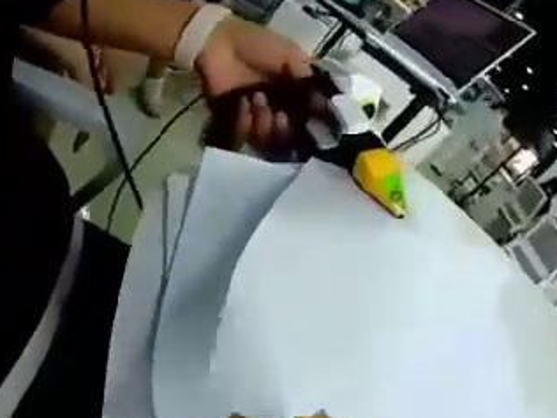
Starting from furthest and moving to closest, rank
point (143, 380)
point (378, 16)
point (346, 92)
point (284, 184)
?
1. point (378, 16)
2. point (346, 92)
3. point (284, 184)
4. point (143, 380)

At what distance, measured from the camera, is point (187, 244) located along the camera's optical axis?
0.604 ft

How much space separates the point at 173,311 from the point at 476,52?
2.545 ft

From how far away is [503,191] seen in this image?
3888mm

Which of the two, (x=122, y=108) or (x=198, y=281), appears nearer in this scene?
(x=198, y=281)

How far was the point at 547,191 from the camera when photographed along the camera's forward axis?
3.055 metres

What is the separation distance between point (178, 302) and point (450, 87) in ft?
2.302

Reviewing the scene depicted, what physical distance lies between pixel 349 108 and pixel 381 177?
0.061 m

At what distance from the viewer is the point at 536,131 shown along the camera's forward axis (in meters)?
3.942

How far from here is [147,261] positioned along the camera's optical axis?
17.4cm

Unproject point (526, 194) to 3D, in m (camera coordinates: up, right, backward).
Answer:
(0.213, 2.492, -3.168)

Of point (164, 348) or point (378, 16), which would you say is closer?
point (164, 348)

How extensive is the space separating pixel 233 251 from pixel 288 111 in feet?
0.503

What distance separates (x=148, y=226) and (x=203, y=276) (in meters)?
0.044

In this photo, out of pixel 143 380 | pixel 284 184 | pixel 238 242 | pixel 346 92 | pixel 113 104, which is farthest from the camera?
pixel 113 104

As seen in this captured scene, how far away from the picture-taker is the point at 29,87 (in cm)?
32.1

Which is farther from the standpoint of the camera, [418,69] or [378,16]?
[378,16]

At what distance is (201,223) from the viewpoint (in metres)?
0.197

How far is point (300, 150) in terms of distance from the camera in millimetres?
291

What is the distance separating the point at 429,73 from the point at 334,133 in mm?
507

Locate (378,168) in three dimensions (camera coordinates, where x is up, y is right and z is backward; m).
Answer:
(0.028, 0.067, -0.246)

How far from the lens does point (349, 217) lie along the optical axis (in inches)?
9.22

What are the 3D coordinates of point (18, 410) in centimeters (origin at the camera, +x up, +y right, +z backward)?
(-10.7, -14.7, -14.8)
